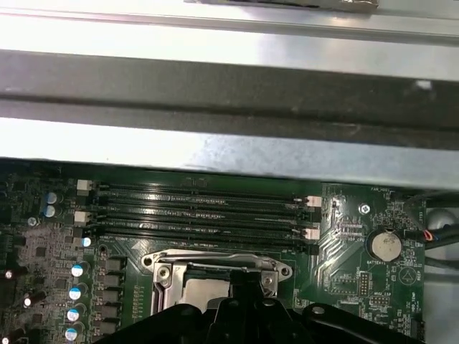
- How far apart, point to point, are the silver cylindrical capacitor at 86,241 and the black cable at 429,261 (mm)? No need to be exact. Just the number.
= 242
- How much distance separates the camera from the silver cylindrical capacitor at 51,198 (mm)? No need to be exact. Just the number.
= 188
